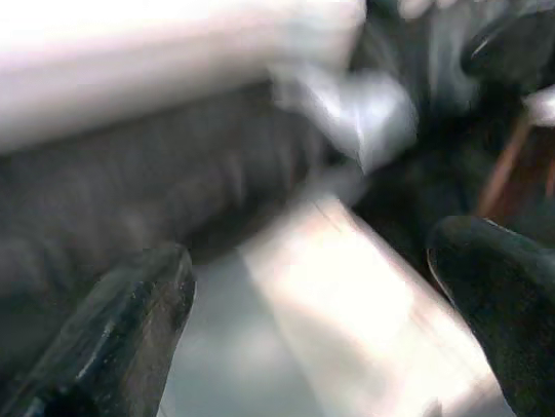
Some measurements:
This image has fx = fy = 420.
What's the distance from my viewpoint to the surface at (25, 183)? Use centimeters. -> 14.0
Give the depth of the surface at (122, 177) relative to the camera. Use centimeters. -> 15.3
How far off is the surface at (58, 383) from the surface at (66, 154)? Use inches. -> 4.5
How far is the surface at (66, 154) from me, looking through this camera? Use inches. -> 5.9
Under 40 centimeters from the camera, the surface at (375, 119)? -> yes
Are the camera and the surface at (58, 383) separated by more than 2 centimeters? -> yes
